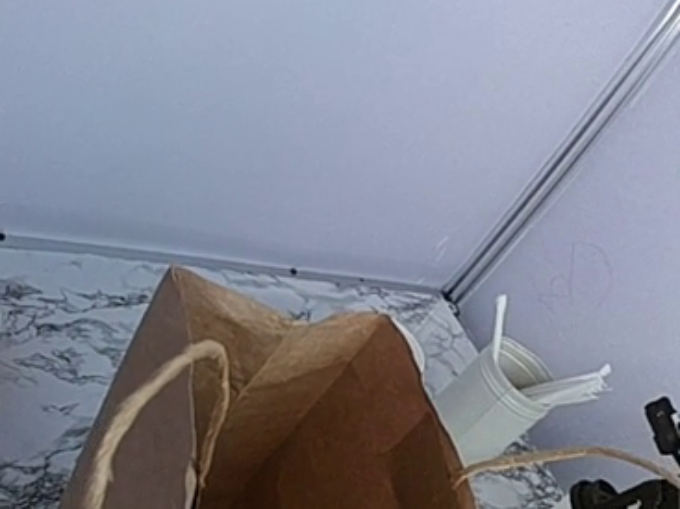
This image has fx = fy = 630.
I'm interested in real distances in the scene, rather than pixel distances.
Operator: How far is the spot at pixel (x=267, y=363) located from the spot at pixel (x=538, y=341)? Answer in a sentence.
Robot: The vector from the spot at pixel (x=267, y=363) to the spot at pixel (x=538, y=341) has a length of 79.3 cm.
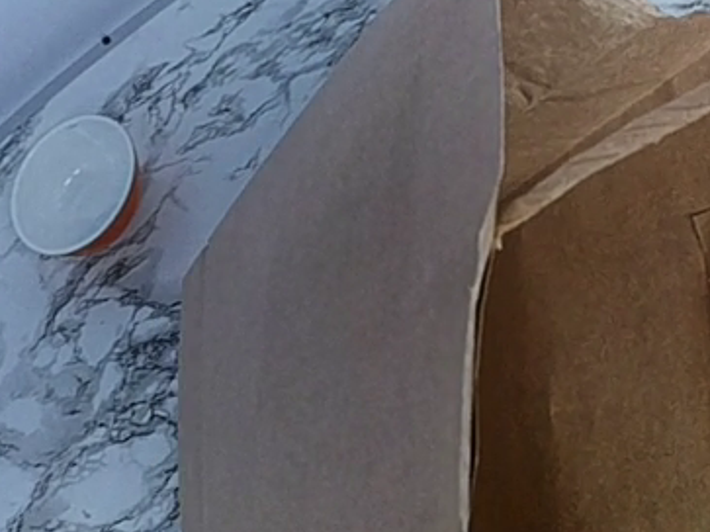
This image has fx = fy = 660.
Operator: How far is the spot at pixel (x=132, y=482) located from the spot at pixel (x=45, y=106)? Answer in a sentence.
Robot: The vector from the spot at pixel (x=132, y=482) to the spot at pixel (x=45, y=106) has a length of 36.5 cm.
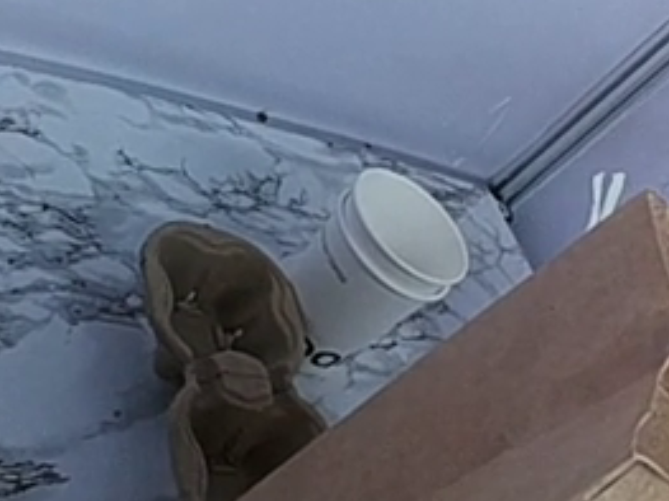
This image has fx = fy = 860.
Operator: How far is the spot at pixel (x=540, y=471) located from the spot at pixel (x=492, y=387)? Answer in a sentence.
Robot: The vector from the spot at pixel (x=540, y=471) to the spot at pixel (x=492, y=387) has a length of 5.3 cm.
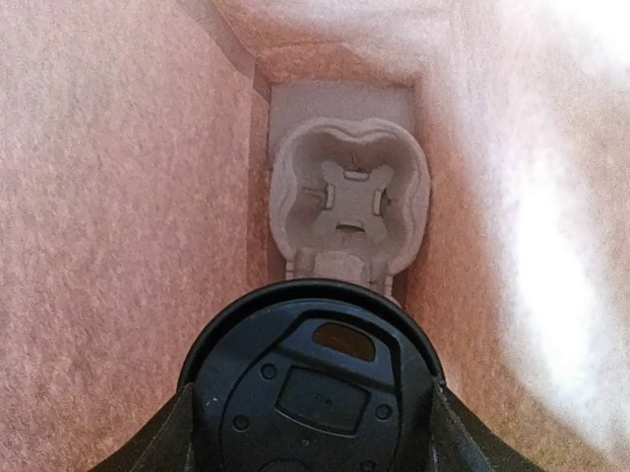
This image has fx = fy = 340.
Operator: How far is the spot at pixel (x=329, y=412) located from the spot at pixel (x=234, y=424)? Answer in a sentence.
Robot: The vector from the spot at pixel (x=329, y=412) to the spot at pixel (x=234, y=424) has a length of 2.4 cm.
